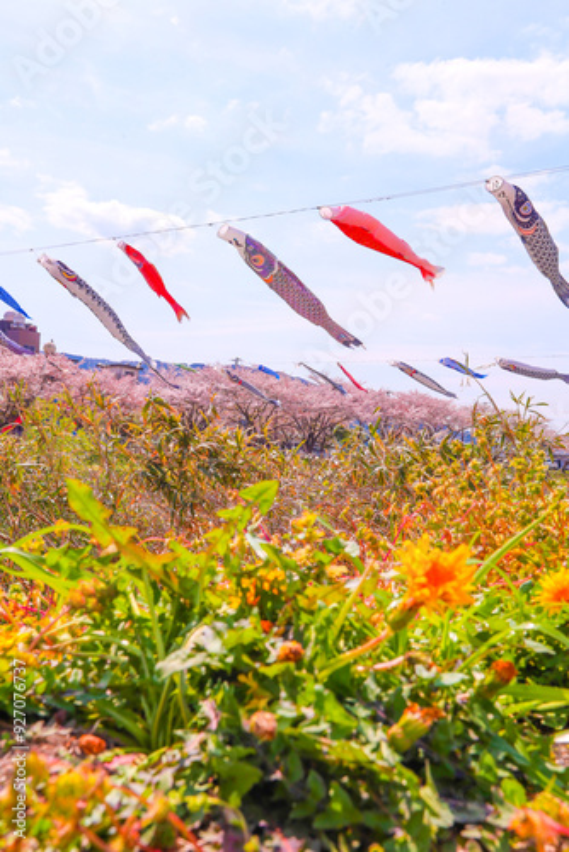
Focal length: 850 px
The camera is separated from the yellow flower located at (435,575) by 42 centimeters.
Edge to edge, the yellow flower located at (435,575) spans 4 centimeters.
The estimated depth of the green leaf located at (511,544) from the camera is 45 centimeters.
